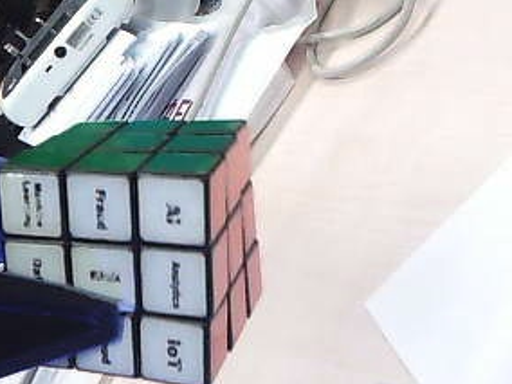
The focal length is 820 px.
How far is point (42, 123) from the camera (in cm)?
77.7
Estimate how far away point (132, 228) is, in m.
0.21
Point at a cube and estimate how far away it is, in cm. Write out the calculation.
Location: (182, 352)
Endpoints: (139, 347), (226, 347)
Size in pixels = 226 − 139 = 87 px
Physical size ≈ 2.3 cm
Distance = focal length × physical size / size in pixels = 820 × 2.3 / 87 = 21.7 cm
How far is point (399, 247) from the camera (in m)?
0.40
